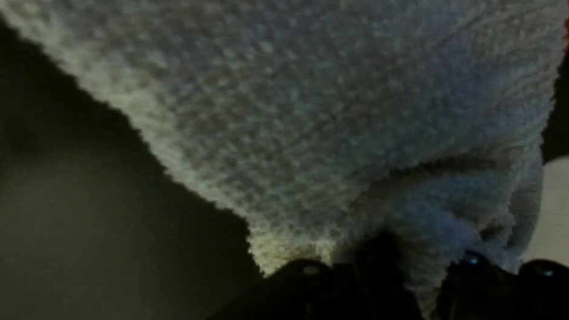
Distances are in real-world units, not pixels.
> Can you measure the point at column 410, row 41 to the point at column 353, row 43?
0.6 inches
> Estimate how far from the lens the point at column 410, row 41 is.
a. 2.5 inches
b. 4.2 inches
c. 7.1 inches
b.
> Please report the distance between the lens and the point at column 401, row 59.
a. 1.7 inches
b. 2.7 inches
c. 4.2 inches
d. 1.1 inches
c.
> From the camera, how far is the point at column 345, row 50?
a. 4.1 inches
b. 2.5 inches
a.
